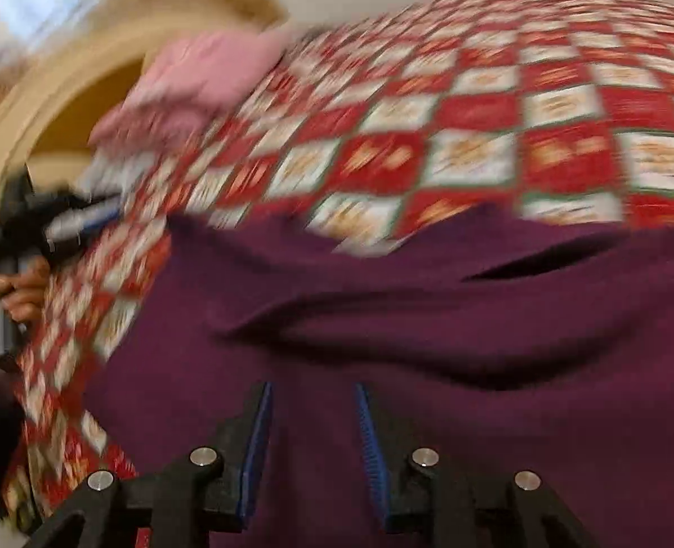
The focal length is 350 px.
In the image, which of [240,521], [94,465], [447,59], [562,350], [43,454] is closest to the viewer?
[240,521]

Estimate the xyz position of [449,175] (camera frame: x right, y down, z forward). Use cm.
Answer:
(9.9, -8.7, 28.6)

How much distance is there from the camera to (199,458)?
0.071 metres

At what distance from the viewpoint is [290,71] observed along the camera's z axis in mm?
832

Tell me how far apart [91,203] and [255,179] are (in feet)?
0.698

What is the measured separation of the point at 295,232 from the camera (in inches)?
12.00

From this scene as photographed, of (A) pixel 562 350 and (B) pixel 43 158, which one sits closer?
(A) pixel 562 350

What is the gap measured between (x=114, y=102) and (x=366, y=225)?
110.7 centimetres

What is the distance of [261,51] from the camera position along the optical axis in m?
0.895

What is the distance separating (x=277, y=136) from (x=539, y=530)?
0.538 meters

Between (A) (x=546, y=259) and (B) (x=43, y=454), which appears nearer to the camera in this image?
(A) (x=546, y=259)

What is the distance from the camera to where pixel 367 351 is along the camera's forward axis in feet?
0.579

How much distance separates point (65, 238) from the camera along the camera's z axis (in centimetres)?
29.3

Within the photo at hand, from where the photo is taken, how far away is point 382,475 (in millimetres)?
72

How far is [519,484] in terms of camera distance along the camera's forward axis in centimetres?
6.2

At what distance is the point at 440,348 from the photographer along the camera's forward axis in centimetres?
16.2

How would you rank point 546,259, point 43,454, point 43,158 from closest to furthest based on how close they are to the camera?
point 546,259, point 43,454, point 43,158

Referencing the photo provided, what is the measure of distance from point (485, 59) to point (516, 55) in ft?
0.169

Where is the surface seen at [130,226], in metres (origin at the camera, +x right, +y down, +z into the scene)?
(-0.416, -0.104, 0.612)

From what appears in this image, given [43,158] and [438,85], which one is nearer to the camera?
[438,85]

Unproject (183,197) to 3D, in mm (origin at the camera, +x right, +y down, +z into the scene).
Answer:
(-260, -136, 545)

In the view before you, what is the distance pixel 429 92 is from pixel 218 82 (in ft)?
1.929

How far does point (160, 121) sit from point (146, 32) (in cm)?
58.3
